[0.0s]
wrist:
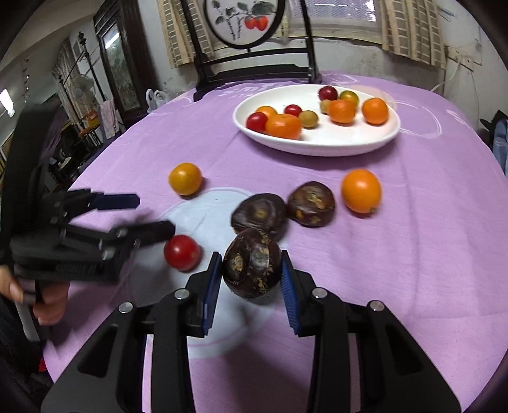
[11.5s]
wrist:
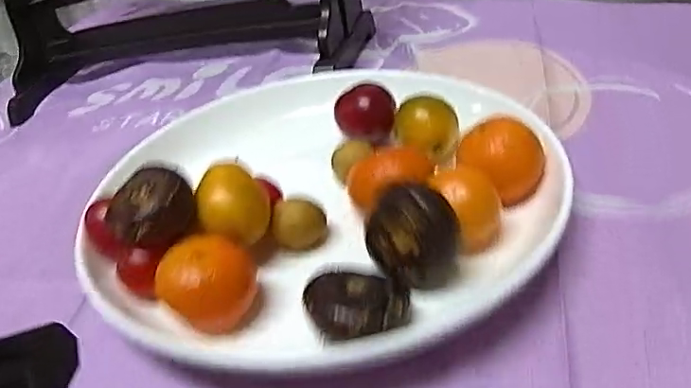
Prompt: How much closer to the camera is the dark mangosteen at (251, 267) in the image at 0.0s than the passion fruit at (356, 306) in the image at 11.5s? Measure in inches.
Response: 5

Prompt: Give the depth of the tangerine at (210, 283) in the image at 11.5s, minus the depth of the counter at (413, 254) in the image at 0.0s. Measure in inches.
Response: 5

